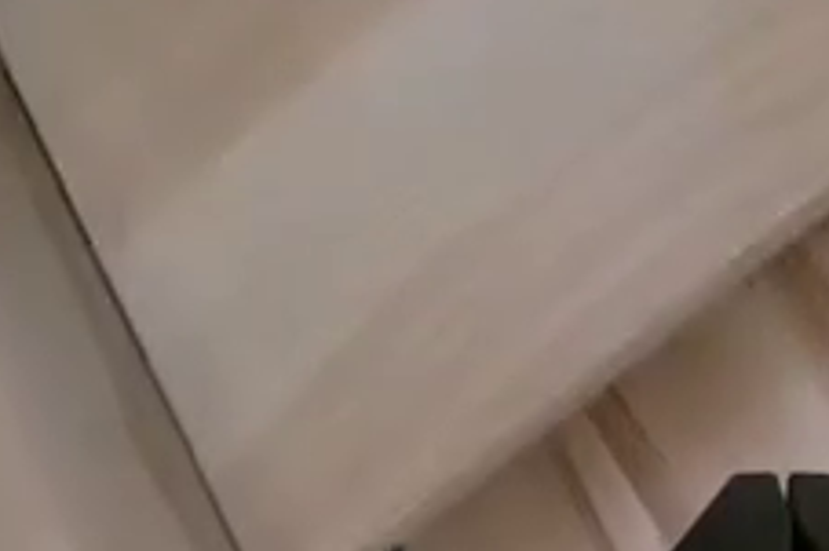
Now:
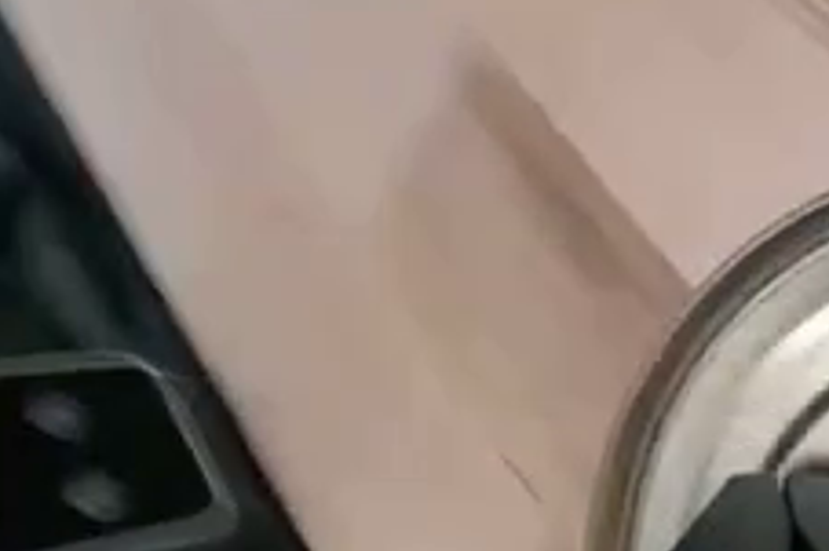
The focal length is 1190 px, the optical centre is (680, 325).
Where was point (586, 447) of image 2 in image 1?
out of view
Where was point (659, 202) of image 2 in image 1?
out of view
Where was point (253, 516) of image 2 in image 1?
out of view
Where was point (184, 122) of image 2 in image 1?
out of view
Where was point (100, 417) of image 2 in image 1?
out of view
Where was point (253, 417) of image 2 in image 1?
out of view
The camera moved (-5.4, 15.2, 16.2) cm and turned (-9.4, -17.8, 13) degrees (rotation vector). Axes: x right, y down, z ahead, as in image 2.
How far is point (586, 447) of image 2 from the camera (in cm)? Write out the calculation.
Same point in image 1: out of view, so can't triangulate
Depth ≈ 17.7 cm
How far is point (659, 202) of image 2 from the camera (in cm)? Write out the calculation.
Same point in image 1: out of view, so can't triangulate
Depth ≈ 16.9 cm
